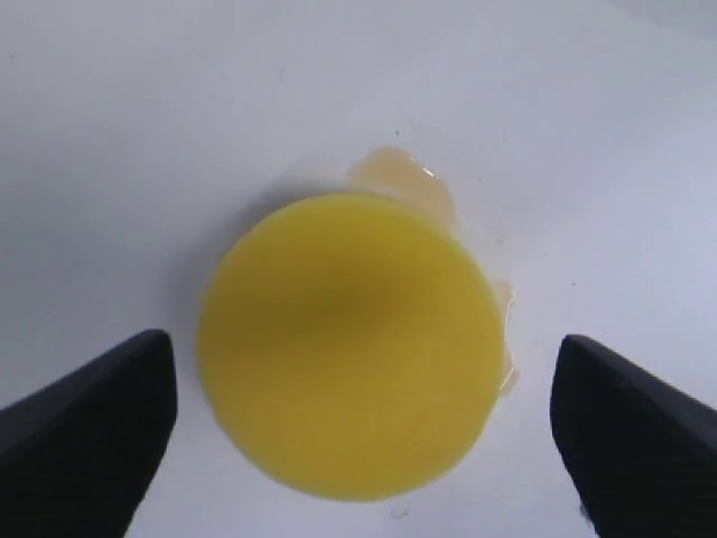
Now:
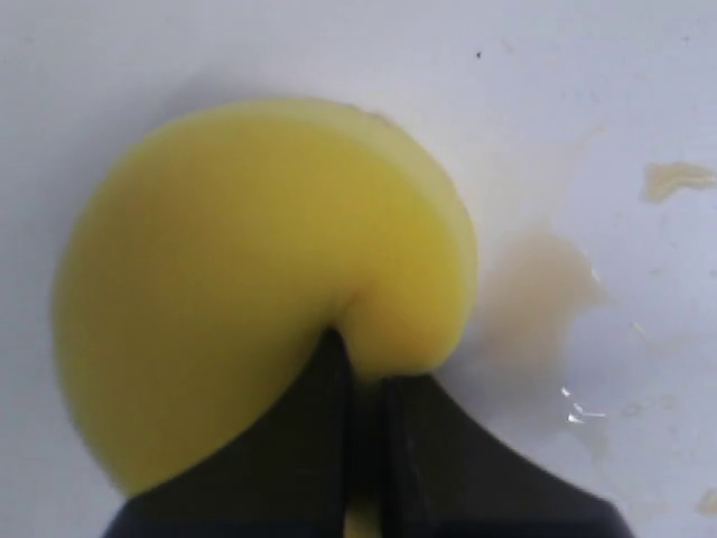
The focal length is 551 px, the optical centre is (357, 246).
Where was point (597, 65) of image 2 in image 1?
[451, 150]
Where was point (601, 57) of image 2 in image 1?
[452, 146]
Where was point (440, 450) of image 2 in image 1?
on the gripper
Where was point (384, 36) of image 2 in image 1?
[337, 124]
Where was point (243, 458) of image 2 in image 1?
on the gripper
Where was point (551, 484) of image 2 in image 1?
on the gripper
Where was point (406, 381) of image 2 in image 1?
on the gripper
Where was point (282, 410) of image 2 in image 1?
on the gripper
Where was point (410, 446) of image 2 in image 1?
on the gripper
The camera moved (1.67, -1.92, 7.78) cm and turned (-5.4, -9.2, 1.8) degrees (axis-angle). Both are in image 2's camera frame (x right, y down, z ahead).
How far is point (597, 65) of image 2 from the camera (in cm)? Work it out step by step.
In image 1: (451, 150)
Lens distortion: small
Without the rotation = (451, 150) rotated by (5.4, 9.2, -1.8) degrees = (545, 86)
Disparity in x = 545 - 597 = -52 px
Pixels from centre = 545 - 357 = 188 px
Depth = (focal length * move right - pixels from centre * move ahead) / disparity = (551 * 1.67 - 188 * 7.78) / (-52) = (920.17 - 1462.64) / (-52) = -542.47 / (-52) = 10.4 cm
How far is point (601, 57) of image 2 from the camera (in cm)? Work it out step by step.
In image 1: (452, 146)
Lens distortion: small
Without the rotation = (452, 146) rotated by (5.4, 9.2, -1.8) degrees = (546, 81)
Disparity in x = 546 - 601 = -55 px
Pixels from centre = 546 - 357 = 189 px
Depth = (focal length * move right - pixels from centre * move ahead) / disparity = (551 * 1.67 - 189 * 7.78) / (-55) = (920.17 - 1470.42) / (-55) = -550.25 / (-55) = 10.0 cm
